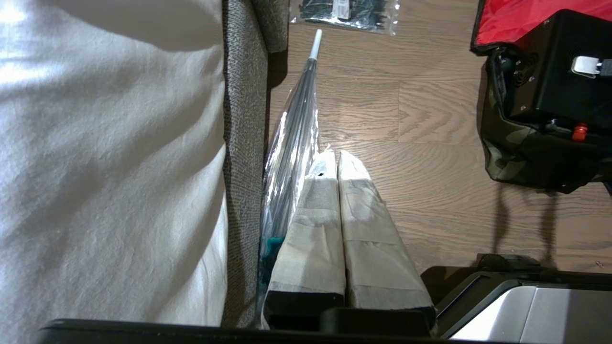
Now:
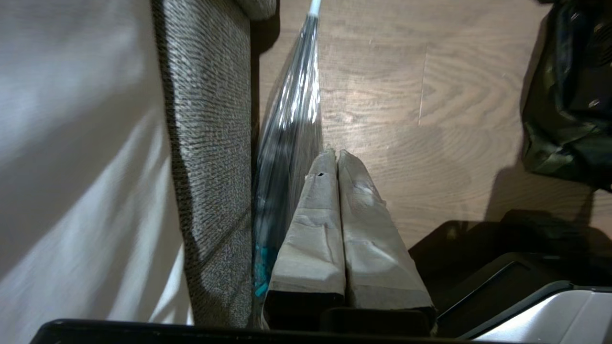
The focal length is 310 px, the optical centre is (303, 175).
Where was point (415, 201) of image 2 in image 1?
[401, 206]
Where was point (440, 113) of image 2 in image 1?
[414, 132]
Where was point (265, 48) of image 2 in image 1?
[275, 84]
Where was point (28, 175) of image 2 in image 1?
[183, 17]
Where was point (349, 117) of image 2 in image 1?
[342, 135]
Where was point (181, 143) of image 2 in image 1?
[229, 84]
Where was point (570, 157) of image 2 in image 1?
[522, 163]
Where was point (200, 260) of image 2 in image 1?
[232, 173]
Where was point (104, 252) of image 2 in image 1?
[199, 86]
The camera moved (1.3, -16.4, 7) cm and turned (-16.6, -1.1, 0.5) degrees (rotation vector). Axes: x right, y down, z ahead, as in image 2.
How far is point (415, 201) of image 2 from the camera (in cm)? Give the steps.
In image 1: (401, 206)
Lens distortion: small
With the camera's turn undone = (401, 206) rotated by (16.6, 1.1, -0.5) degrees = (409, 114)
Parallax in y = 114 - 201 = -87 px
Pixels from centre = 114 - 175 = -61 px
Depth = (focal length · move down - pixels from centre · move ahead) / parallax = (310 · (-16.4) - (-61) · 7) / (-87) = (-5084 - (-427)) / (-87) = -4657 / (-87) = 53.5 cm
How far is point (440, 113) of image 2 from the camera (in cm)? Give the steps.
In image 1: (414, 132)
Lens distortion: small
With the camera's turn undone = (414, 132) rotated by (16.6, 1.1, -0.5) degrees = (430, 32)
Parallax in y = 32 - 113 = -81 px
Pixels from centre = 32 - 175 = -143 px
Depth = (focal length · move down - pixels from centre · move ahead) / parallax = (310 · (-16.4) - (-143) · 7) / (-81) = (-5084 - (-1001)) / (-81) = -4083 / (-81) = 50.4 cm
